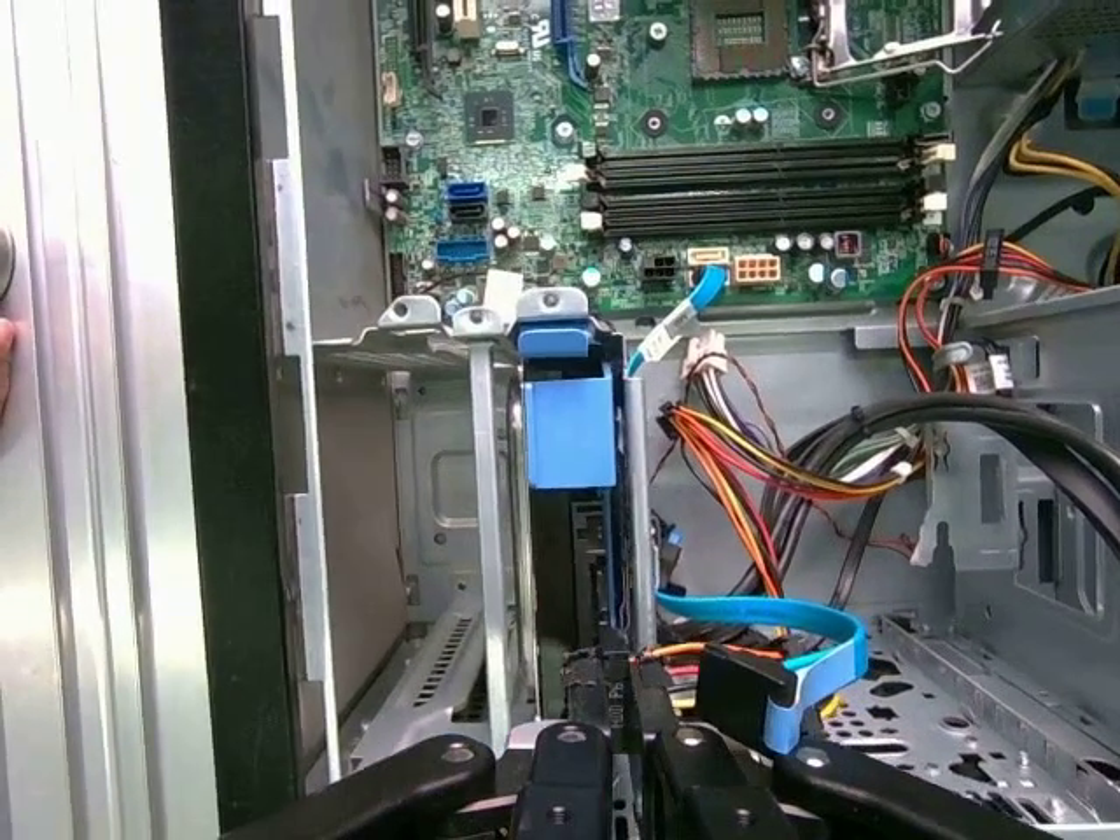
Operator: width of the blue plastic latch seen at (569, 412)?
[A] 1.1cm [B] 2.2cm
Robot: [B]
Operator: Distance from camera: which is greater, the green motherboard or the blue plastic latch seen at (569, 412)?
[A] the blue plastic latch [B] the green motherboard
Robot: [B]
Operator: how far between the green motherboard seen at (531, 130) and the blue plastic latch seen at (569, 412)
[A] 18.7cm [B] 8.6cm [C] 12.7cm
Robot: [A]
